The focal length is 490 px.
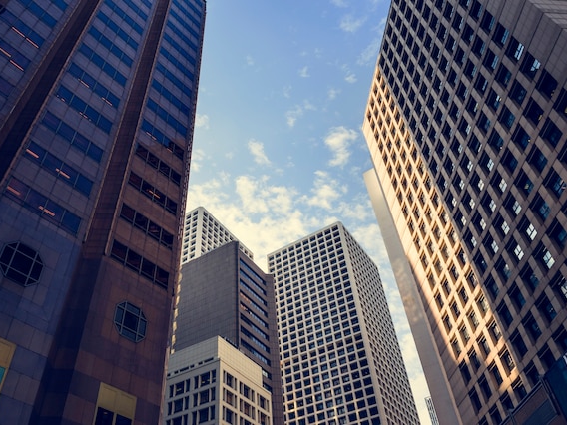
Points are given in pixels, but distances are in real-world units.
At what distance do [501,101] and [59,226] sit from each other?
146ft

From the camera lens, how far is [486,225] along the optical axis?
53.5m

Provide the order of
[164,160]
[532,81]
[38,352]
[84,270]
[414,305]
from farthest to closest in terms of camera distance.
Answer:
[414,305] > [164,160] > [532,81] > [84,270] > [38,352]

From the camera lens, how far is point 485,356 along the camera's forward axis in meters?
53.1

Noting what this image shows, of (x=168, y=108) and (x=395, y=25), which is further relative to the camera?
(x=395, y=25)

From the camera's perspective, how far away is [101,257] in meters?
40.6

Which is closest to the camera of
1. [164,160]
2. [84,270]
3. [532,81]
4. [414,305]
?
[84,270]

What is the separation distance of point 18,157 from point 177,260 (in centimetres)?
1776

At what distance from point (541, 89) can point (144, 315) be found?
135 ft

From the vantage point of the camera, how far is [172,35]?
74.3 meters

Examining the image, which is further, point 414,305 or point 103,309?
point 414,305

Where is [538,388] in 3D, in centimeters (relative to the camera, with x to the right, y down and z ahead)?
(2195, 1518, 4254)

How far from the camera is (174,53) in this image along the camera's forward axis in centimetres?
7159

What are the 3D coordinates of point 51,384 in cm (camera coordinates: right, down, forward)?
(-1560, 1157, 3243)

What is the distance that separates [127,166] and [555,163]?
40.6 meters

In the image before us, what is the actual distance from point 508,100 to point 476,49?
387 inches

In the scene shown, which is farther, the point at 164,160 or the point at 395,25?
the point at 395,25

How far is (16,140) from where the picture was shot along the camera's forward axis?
4118cm

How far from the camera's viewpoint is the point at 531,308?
45.3 m

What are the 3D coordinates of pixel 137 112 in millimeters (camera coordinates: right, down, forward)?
(-17217, -11804, 57029)

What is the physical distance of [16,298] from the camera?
32628mm

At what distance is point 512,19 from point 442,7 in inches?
705

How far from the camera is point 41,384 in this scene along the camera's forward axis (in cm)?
3165
